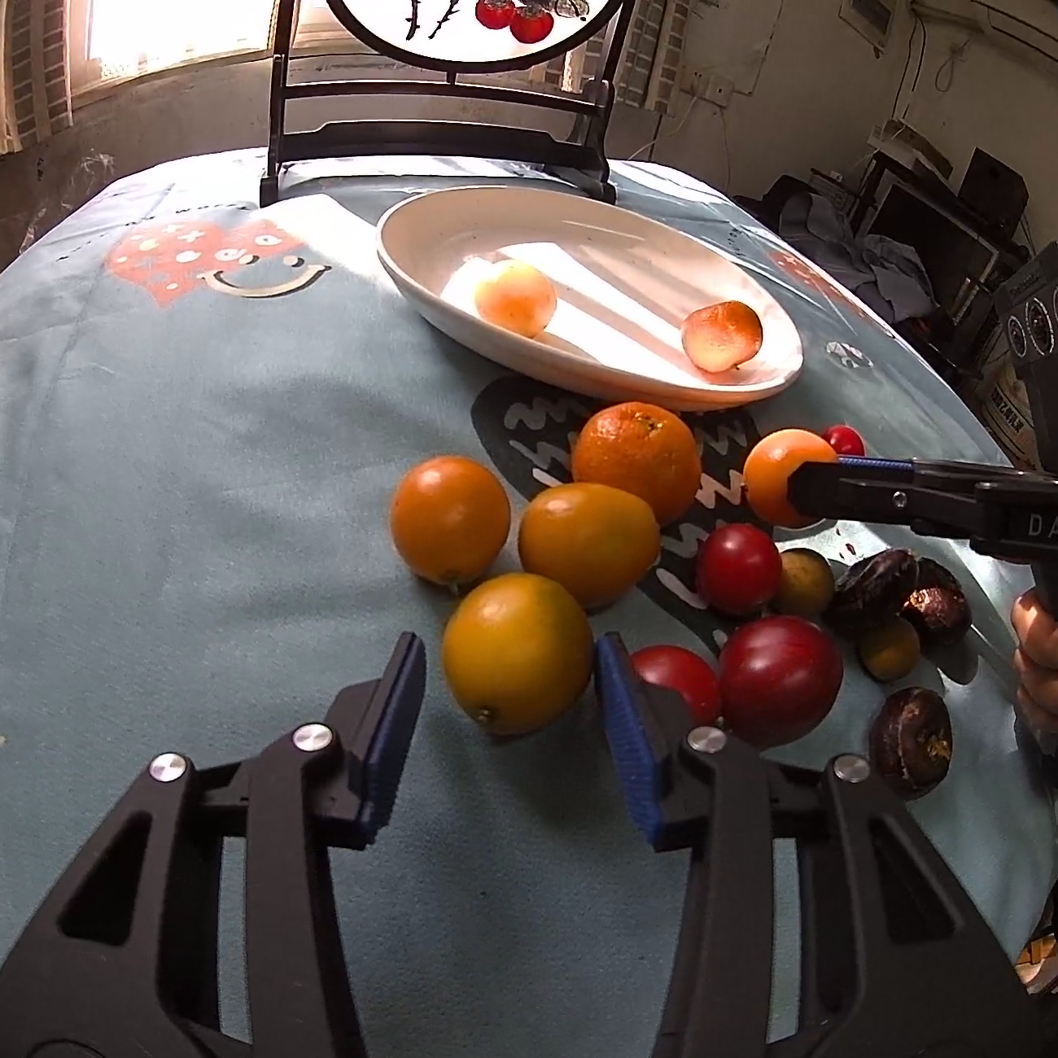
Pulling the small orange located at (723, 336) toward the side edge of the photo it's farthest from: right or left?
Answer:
Left
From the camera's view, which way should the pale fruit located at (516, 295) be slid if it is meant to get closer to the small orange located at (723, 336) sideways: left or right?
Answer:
Right
